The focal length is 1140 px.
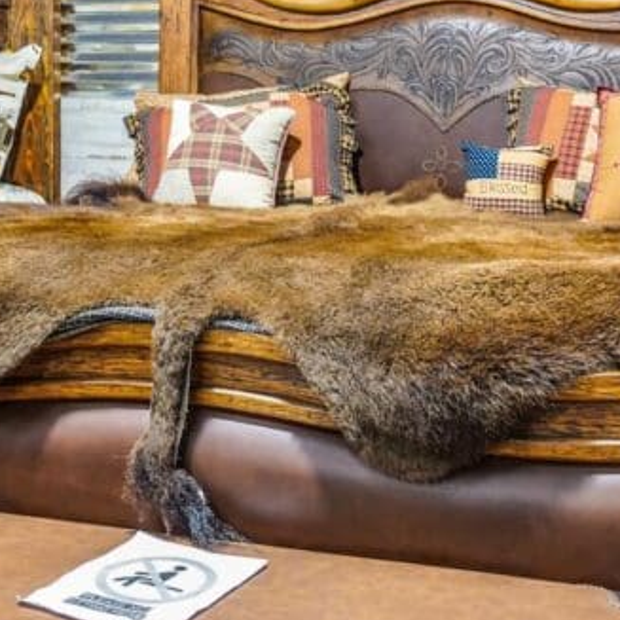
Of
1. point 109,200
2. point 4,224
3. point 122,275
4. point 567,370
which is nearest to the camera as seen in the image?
point 567,370

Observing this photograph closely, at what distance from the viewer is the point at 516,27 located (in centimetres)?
362

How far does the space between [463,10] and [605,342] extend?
2.41 meters

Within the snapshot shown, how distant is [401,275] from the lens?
1708 millimetres

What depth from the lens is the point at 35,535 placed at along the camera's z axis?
1528 millimetres

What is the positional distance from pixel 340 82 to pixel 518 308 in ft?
7.17

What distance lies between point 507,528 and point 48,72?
310 centimetres

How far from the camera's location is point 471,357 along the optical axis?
1.45 meters

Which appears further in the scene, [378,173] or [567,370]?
[378,173]

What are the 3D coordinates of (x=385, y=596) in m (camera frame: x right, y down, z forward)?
(0.09, 0.34, 1.34)

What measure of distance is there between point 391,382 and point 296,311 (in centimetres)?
19

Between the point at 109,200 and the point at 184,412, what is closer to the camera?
the point at 184,412

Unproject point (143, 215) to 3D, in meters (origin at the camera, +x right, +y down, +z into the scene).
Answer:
(-0.41, -0.23, 2.84)

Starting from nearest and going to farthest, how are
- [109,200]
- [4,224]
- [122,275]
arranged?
[122,275] < [4,224] < [109,200]

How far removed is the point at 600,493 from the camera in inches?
57.0

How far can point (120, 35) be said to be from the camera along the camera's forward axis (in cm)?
413

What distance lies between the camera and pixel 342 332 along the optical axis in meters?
1.52

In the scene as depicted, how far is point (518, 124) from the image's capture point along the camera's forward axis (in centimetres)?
337

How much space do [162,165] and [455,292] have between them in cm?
187

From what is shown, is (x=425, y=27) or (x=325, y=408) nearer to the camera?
(x=325, y=408)

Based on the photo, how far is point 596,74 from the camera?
11.6 ft

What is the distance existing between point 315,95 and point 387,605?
8.01 ft

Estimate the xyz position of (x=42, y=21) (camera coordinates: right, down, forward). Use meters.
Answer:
(-0.94, -1.01, 4.10)
